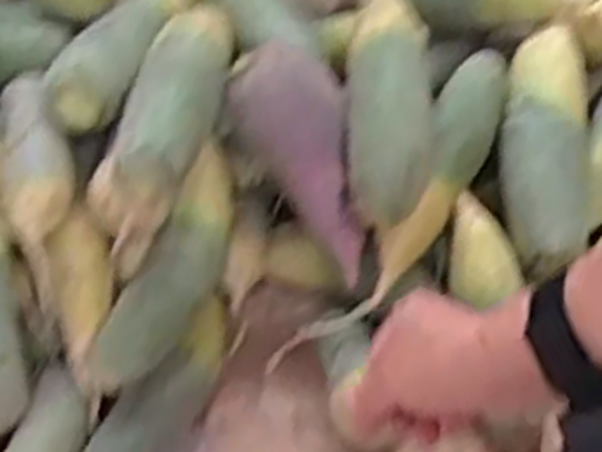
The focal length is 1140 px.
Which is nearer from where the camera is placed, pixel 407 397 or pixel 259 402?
pixel 407 397

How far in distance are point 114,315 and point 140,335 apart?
0.084ft

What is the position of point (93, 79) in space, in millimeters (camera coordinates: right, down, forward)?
(-144, -101, 812)

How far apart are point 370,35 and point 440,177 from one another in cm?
11.8

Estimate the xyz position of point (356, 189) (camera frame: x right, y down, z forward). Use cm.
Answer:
(3.9, -2.5, 79.8)

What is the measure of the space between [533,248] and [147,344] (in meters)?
0.28

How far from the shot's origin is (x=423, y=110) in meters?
0.83

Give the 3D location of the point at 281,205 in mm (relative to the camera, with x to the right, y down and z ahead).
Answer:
(-15, -16, 889)

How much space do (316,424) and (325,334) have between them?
0.214 feet

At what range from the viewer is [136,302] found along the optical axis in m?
0.76

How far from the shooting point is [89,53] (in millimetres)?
818

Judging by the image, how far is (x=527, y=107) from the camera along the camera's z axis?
2.762ft

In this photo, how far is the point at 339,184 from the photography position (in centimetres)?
85.6

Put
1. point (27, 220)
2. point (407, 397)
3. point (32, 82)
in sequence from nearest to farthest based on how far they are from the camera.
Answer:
point (407, 397), point (27, 220), point (32, 82)

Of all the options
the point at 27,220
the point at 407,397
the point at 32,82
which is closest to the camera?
the point at 407,397

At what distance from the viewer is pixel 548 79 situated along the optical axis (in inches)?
34.14

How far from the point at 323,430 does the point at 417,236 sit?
15.5 cm

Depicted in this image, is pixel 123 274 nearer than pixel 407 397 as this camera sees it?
No

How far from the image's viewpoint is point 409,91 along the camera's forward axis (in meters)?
0.82

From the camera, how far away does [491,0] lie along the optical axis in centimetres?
90.9

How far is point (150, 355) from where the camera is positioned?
30.81 inches

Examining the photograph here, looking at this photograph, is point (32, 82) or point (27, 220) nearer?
point (27, 220)

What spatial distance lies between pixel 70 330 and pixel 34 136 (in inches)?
5.32
